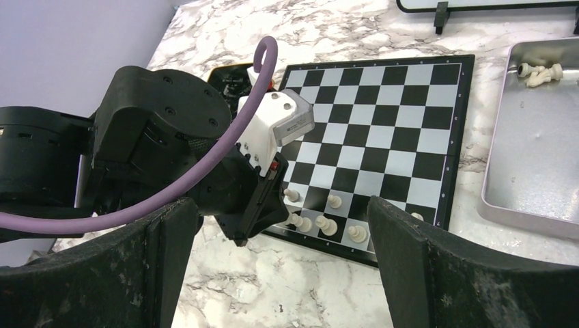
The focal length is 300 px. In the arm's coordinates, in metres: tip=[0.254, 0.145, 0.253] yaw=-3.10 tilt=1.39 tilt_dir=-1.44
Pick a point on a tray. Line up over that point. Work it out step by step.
Tray: pixel (539, 157)
Going straight down, the gripper lands at: (379, 270)
Gap right in the image ≈ 0.183 m
Gap up in the image ≈ 0.097 m
Image right, in the arm's axes = (cos(yaw), sin(yaw)) = (cos(-3.10), sin(-3.10)) = (-0.999, -0.042)
Image up, in the arm's axes = (-sin(yaw), cos(yaw)) = (0.042, -0.999)
Move = gap right × image right + gap up × image up = 0.183 × (-0.999, -0.042) + 0.097 × (0.042, -0.999) = (-0.179, -0.105) m
Goal = tip + move = (0.254, 0.145) + (-0.179, -0.105) = (0.075, 0.040) m
Length of the move = √((-0.179)² + (-0.105)²) = 0.208 m
Already lined up (within 0.02 m)? 0.208 ≥ 0.02, so no
